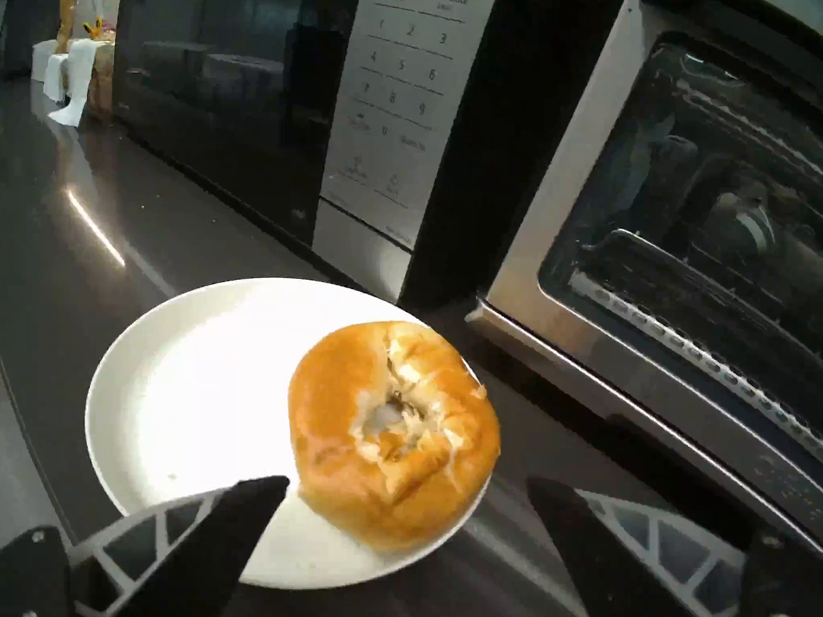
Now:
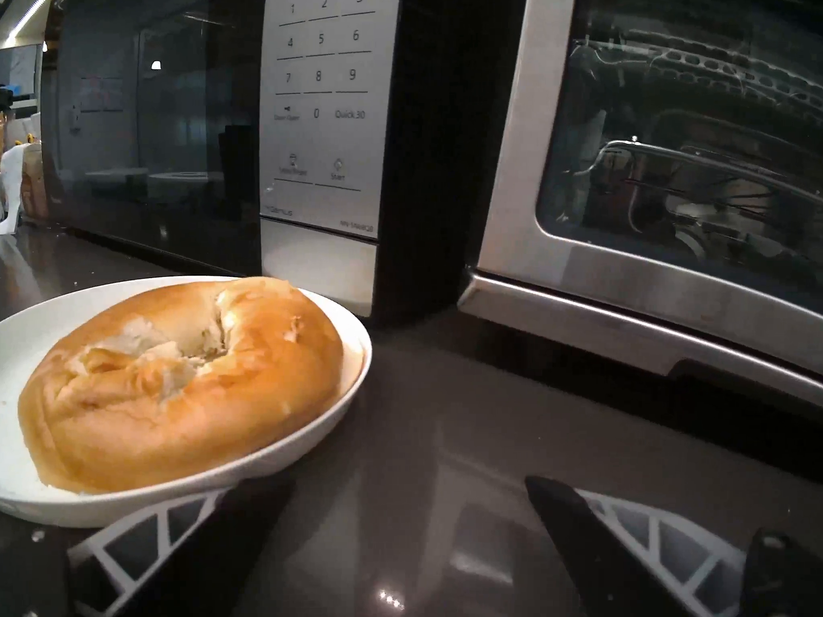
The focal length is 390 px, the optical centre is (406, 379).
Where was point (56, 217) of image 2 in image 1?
[119, 116]
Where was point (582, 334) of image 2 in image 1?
[551, 373]
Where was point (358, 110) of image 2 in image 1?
[420, 142]
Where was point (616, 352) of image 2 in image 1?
[572, 393]
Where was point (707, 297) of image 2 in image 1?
[649, 379]
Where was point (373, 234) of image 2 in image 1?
[410, 246]
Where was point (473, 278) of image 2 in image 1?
[481, 305]
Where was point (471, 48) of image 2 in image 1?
[533, 98]
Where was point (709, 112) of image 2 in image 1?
[707, 234]
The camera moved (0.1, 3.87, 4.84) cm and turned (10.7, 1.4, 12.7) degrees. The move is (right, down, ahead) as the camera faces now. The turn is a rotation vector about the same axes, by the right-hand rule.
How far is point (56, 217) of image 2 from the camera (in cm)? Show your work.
Match in image 1: (119, 116)
Lens distortion: too large to triangulate
Depth ~ 39.7 cm
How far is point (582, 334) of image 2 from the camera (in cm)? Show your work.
Match in image 1: (551, 373)
Lens distortion: small
Corrected for the turn = (551, 373) rotated by (-10.7, -1.4, -12.7) degrees = (544, 415)
Disparity in y = 415 - 334 = 81 px
Pixels from centre = 415 - 379 = 36 px
Depth = (focal length * move down - pixels from centre * move ahead) / disparity = (390 * 3.87 - 36 * 4.84) / 81 = (1509.3 - 174.24) / 81 = 1335.06 / 81 = 16.5 cm
